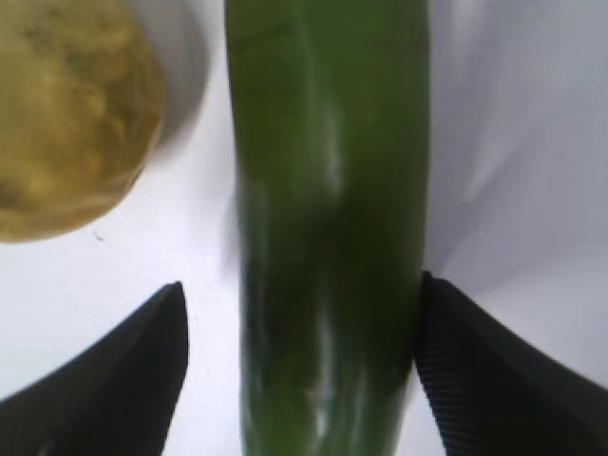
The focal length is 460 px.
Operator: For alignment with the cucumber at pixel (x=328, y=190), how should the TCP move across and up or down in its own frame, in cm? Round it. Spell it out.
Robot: right by zero centimetres / up by four centimetres
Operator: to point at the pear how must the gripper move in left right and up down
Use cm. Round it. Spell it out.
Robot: left by four centimetres / up by five centimetres
